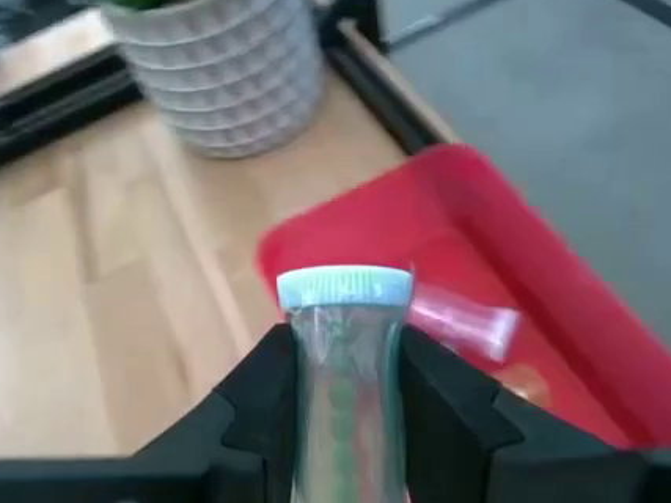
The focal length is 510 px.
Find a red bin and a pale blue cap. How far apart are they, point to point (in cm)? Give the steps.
Red bin: at (538, 341), depth ≈ 25.3 cm
Pale blue cap: at (346, 286), depth ≈ 9.2 cm
Gap across the image ≈ 11.6 cm
Depth gap = 25.3 − 9.2 = 16.1 cm
Straight-line distance = √(gap across the image² + depth gap²) = √(11.6² + 16.1²) = 19.8 cm
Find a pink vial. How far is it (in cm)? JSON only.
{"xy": [464, 319], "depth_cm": 25.1}
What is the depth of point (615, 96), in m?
1.23
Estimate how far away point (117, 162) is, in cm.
40.5
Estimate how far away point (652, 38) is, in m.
1.30
